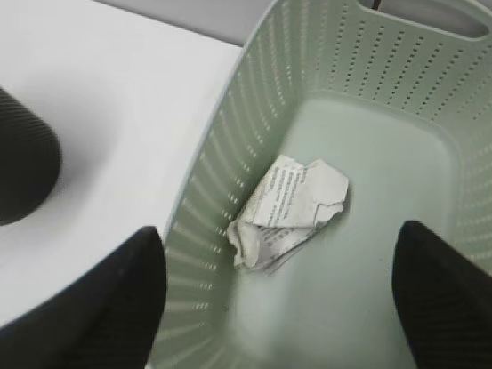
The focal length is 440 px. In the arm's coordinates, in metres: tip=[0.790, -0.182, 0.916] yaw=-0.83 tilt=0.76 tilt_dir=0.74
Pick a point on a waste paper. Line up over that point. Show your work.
Waste paper: at (286, 209)
Spot straight below the gripper: (277, 290)
Offset right in the picture ≈ 0.005 m
Offset up in the picture ≈ 0.044 m
Picture right, in the arm's axes = (cos(yaw), sin(yaw)) = (cos(-0.83), sin(-0.83)) = (0.675, -0.738)
Picture up, in the arm's axes = (-sin(yaw), cos(yaw)) = (0.738, 0.675)
Move = offset right × picture right + offset up × picture up = 0.005 × (0.675, -0.738) + 0.044 × (0.738, 0.675) = (0.036, 0.026) m
Target = tip + move = (0.790, -0.182) + (0.036, 0.026) = (0.826, -0.156) m
Length of the move = √(0.036² + 0.026²) = 0.044 m
Lined up already (within 0.02 m)? 0.044 ≥ 0.02, so no
